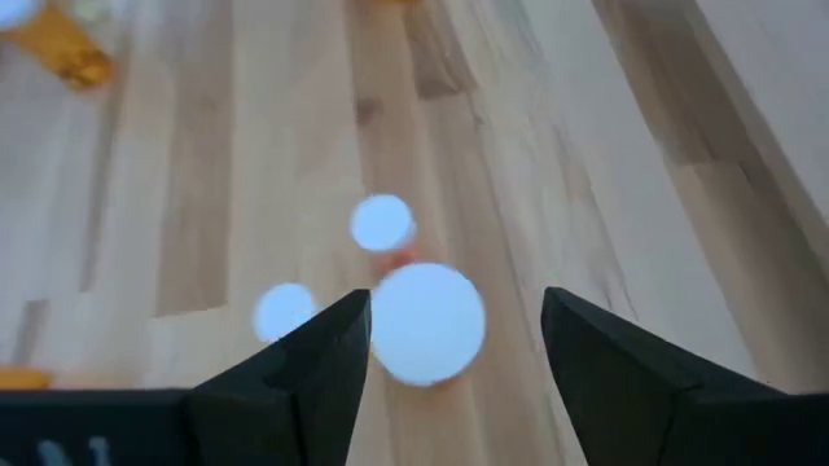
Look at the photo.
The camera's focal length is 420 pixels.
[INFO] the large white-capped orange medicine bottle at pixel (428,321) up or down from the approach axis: down
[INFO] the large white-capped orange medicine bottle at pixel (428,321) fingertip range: 4.8 cm
